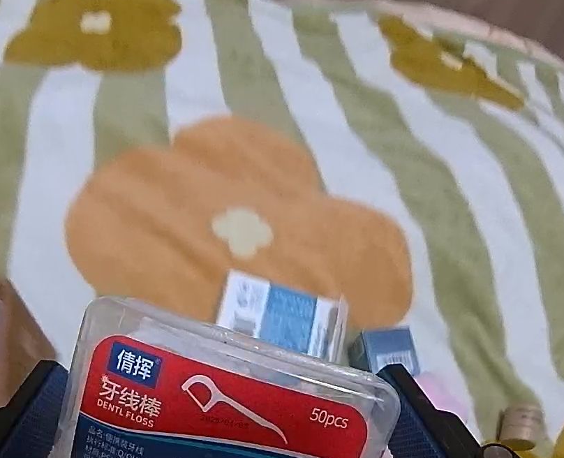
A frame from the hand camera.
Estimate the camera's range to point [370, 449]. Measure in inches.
3.4 inches
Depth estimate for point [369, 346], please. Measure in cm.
27.4 centimeters
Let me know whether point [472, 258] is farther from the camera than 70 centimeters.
No
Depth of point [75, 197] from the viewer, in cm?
32.7 centimeters
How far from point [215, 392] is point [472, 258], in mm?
335 millimeters
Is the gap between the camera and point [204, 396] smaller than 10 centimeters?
Yes
